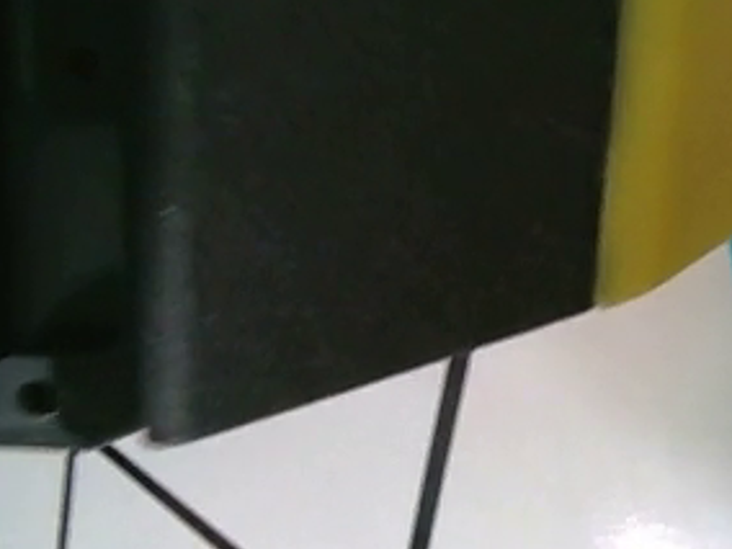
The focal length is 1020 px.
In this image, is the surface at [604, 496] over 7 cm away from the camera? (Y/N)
Y
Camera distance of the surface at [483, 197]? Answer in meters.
Approx. 0.072 m
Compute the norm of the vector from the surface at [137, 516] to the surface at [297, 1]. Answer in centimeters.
Approx. 16.5 cm
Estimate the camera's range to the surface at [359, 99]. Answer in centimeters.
Approx. 7.0 cm
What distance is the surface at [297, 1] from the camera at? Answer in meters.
Approx. 0.068 m
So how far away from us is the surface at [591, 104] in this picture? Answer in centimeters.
Approx. 7.1 cm
